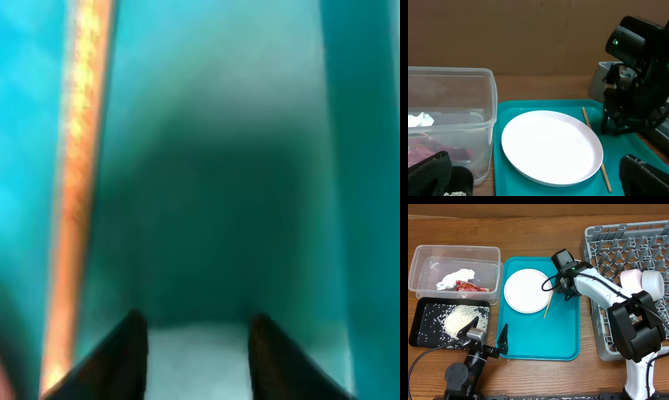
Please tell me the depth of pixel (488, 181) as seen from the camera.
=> 0.263 meters, roughly.
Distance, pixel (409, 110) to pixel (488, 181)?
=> It's about 0.240 meters.
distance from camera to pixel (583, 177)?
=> I'd say 0.280 meters.
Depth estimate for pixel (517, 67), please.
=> Approximately 0.614 meters.
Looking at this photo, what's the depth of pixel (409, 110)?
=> About 0.362 meters.
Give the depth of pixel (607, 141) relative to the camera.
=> 0.376 meters or so.
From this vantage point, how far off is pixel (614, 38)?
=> Its depth is about 0.288 meters.
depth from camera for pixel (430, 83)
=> The depth is 0.343 meters.
